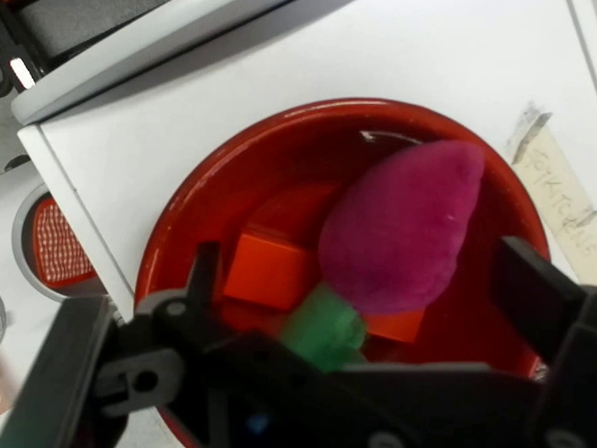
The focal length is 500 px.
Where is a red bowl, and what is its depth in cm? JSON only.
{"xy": [216, 165], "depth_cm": 17.1}
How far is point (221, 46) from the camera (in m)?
0.217
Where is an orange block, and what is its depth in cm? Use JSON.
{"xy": [271, 270], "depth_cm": 21.5}
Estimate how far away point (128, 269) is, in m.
0.225
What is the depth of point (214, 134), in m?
0.222
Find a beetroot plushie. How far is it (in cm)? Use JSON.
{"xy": [402, 226], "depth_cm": 17.1}
